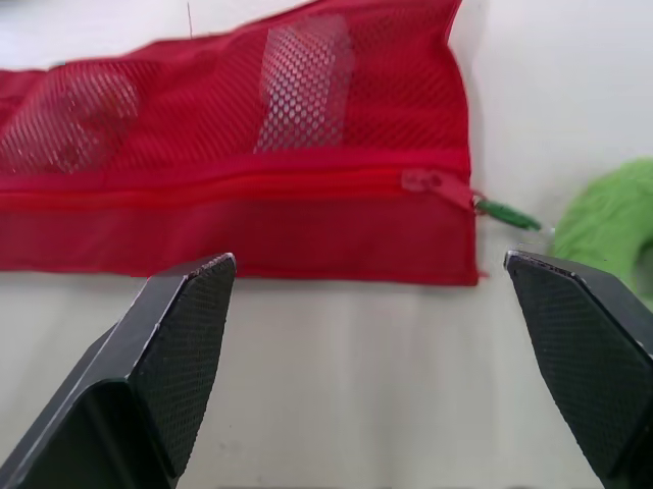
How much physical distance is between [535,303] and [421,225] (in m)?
0.075

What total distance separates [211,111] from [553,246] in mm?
180

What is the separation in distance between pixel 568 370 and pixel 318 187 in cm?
12.2

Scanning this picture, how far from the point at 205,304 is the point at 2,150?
237 millimetres

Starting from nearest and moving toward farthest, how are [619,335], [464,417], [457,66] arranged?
[619,335] → [464,417] → [457,66]

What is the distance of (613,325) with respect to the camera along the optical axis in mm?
62

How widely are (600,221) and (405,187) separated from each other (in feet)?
0.231

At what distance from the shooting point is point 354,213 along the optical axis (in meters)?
0.168

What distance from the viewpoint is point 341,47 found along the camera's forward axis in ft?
0.692

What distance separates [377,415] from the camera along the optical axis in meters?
0.129

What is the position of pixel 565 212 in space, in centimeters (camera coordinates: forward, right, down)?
(14.4, 8.7, -1.1)

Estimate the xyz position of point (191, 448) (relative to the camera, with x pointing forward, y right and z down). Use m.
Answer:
(0.069, -0.024, 0.036)

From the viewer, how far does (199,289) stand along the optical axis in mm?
76

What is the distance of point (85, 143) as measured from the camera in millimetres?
224

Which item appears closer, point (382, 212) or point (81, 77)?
point (382, 212)

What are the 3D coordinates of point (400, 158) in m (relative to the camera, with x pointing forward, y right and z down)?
(0.175, 0.032, -0.037)

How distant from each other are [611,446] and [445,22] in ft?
0.693

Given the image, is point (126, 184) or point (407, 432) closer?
point (407, 432)

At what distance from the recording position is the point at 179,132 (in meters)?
0.220

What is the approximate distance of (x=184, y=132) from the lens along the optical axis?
21.8 cm

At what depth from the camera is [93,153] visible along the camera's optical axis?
0.222m

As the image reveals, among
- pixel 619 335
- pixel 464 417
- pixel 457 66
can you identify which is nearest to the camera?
pixel 619 335

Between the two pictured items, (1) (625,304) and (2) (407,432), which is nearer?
(1) (625,304)
